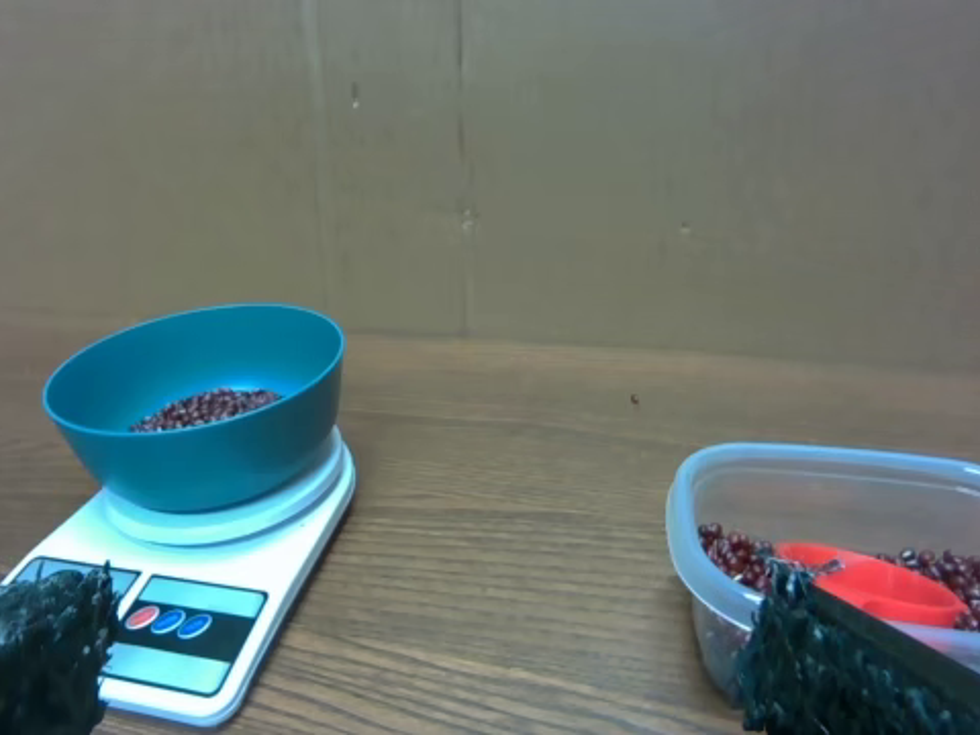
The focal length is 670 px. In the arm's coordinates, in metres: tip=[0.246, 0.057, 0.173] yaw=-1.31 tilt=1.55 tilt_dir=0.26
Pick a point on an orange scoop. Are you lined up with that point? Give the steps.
Orange scoop: at (887, 591)
Where the gripper would land if lowered vertically: below the picture
Offset right in the picture ≈ 0.167 m
Offset up in the picture ≈ 0.122 m
Picture right, in the arm's axes = (cos(yaw), sin(yaw)) = (cos(-1.31), sin(-1.31)) = (0.258, -0.966)
Picture up, in the arm's axes = (-sin(yaw), cos(yaw)) = (0.966, 0.258)
Move = offset right × picture right + offset up × picture up = 0.167 × (0.258, -0.966) + 0.122 × (0.966, 0.258) = (0.161, -0.130) m
New position = tip + move = (0.246, 0.057) + (0.161, -0.130) = (0.407, -0.073) m
Length of the move = √(0.161² + (-0.130)²) = 0.207 m
Lined up (within 0.02 m)? 0.207 ≥ 0.02, so no
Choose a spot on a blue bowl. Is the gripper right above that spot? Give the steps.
Blue bowl: at (243, 346)
Where the gripper would land if lowered vertically: below the picture
Offset right in the picture ≈ -0.144 m
Offset up in the picture ≈ 0.348 m
Picture right, in the arm's axes = (cos(yaw), sin(yaw)) = (cos(-1.31), sin(-1.31)) = (0.258, -0.966)
Picture up, in the arm's axes = (-sin(yaw), cos(yaw)) = (0.966, 0.258)
Move = offset right × picture right + offset up × picture up = -0.144 × (0.258, -0.966) + 0.348 × (0.966, 0.258) = (0.299, 0.229) m
New position = tip + move = (0.246, 0.057) + (0.299, 0.229) = (0.545, 0.286) m
Length of the move = √(0.299² + 0.229²) = 0.377 m
Lined up (within 0.02 m)? 0.377 ≥ 0.02, so no
